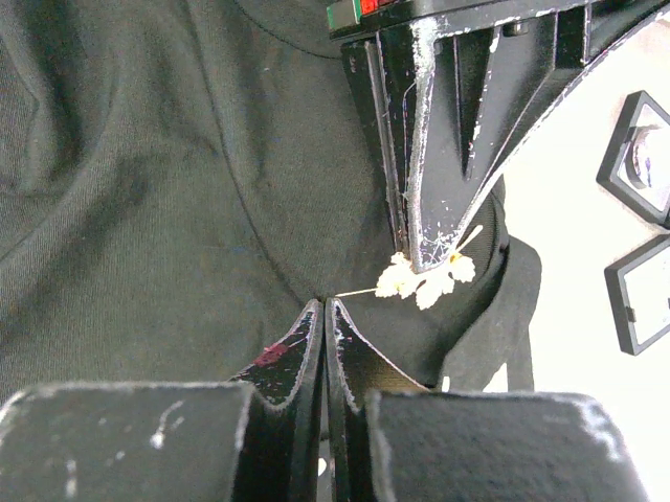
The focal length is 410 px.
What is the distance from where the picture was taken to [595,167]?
0.904ft

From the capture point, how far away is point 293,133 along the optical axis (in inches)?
7.62

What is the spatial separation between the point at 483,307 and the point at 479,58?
0.151m

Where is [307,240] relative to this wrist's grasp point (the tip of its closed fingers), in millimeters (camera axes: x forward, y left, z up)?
(51, 10, 27)

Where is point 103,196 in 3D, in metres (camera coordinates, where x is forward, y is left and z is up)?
(0.158, 0.090, 0.023)

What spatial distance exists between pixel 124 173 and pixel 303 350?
11.7cm

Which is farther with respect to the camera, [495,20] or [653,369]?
[653,369]

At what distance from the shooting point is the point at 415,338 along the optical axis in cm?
22.1

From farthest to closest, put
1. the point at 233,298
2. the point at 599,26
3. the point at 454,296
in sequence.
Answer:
the point at 454,296, the point at 233,298, the point at 599,26

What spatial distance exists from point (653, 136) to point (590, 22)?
20.2cm

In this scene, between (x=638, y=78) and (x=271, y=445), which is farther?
(x=638, y=78)

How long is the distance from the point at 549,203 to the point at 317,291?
165 mm

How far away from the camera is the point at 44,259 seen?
0.484 ft

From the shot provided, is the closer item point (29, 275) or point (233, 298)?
point (29, 275)

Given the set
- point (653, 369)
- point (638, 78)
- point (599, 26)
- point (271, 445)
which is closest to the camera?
point (271, 445)

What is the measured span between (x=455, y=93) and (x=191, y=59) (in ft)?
0.379

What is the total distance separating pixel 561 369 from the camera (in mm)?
277

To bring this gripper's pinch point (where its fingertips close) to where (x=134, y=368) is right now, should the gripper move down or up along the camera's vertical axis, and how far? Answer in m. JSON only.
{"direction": "down", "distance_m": 0.029}

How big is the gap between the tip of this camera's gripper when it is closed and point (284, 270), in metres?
0.054

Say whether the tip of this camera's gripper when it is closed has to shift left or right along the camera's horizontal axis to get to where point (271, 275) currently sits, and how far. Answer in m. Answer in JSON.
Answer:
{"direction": "left", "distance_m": 0.026}

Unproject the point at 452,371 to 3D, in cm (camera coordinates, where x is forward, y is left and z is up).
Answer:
(21.8, -6.3, -6.3)

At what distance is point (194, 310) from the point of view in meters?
0.183

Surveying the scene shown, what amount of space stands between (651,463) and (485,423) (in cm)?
41.0

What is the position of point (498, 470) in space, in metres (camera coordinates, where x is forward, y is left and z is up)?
(0.030, -0.012, -0.016)

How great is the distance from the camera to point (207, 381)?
187 mm

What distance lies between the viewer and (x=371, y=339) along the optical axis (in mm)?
216

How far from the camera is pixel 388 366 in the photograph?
9.0cm
